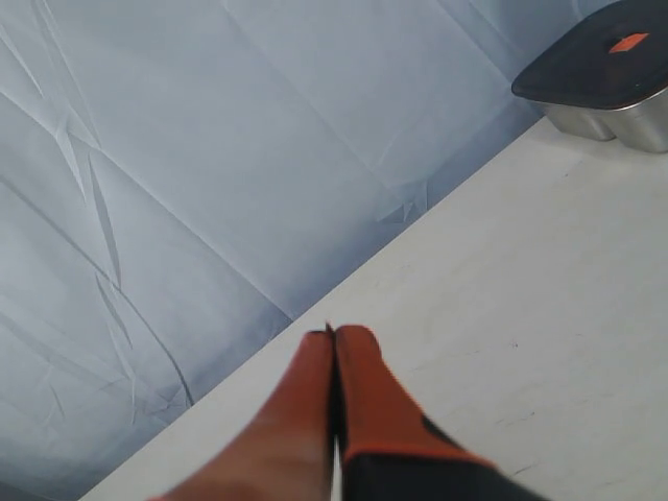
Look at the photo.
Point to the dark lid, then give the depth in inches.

(610, 74), 19 inches

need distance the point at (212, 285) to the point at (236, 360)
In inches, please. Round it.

Around 5 inches.

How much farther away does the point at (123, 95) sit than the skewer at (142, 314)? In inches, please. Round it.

There isn't a skewer in this view.

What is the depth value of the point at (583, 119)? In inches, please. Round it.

Around 21 inches.

